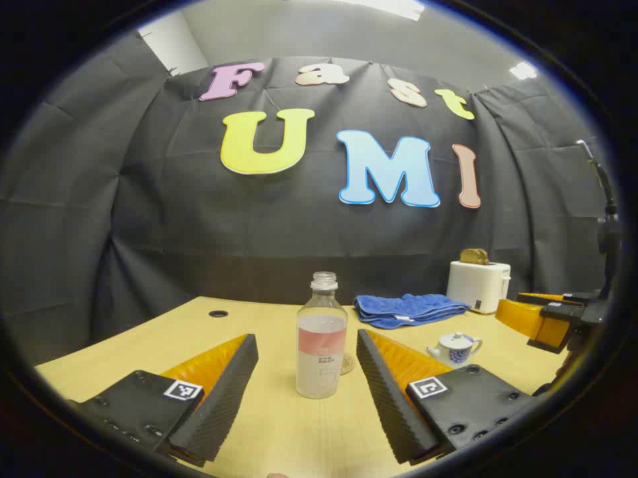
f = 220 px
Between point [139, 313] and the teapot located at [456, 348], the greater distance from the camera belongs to point [139, 313].
